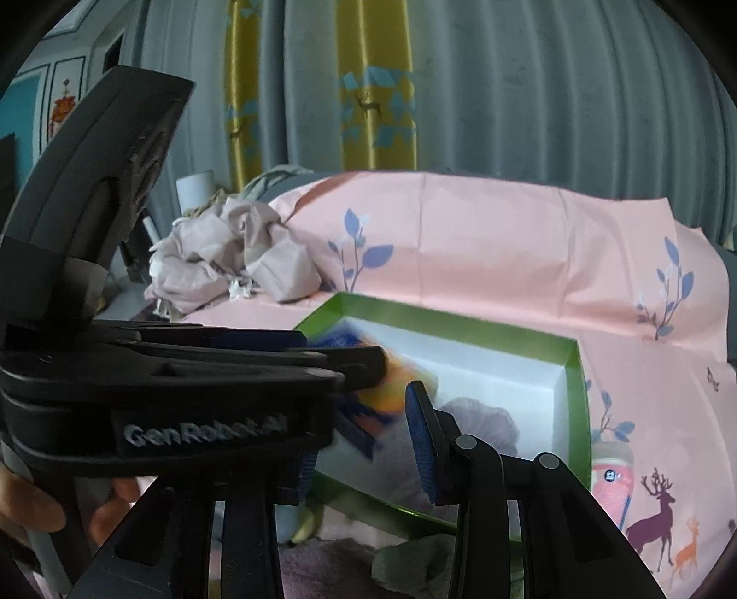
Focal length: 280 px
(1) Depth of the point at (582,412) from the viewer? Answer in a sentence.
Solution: It's about 0.161 m away.
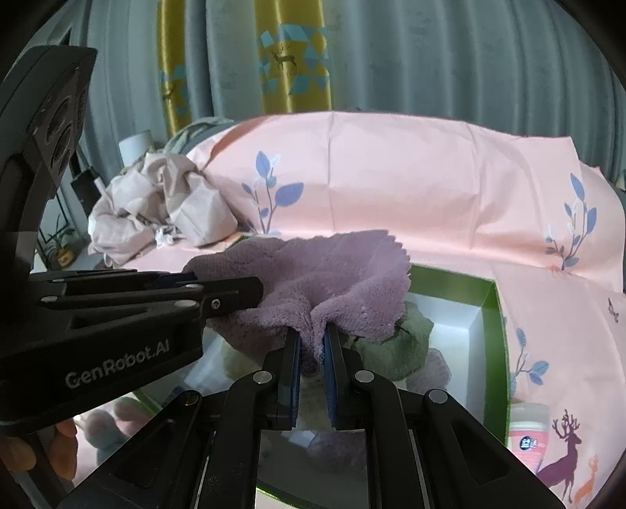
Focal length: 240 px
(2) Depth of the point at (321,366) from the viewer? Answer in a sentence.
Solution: It's about 0.107 m away.
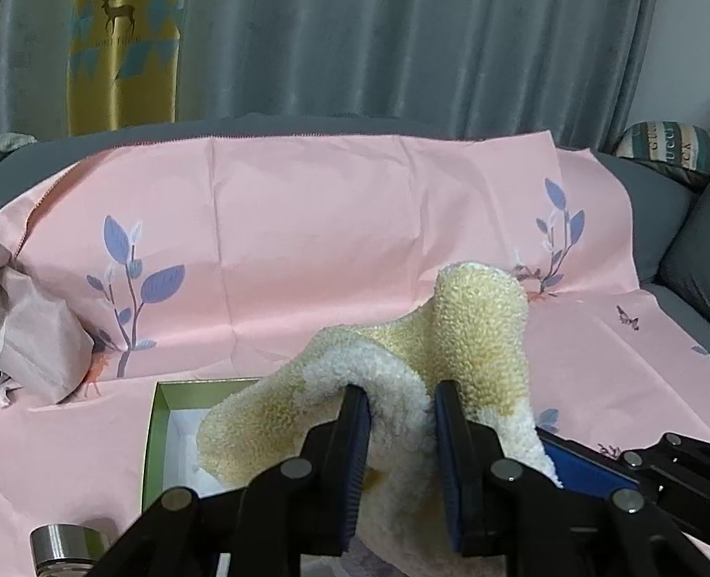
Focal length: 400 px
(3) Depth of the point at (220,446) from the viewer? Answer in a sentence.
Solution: It's about 0.142 m away.
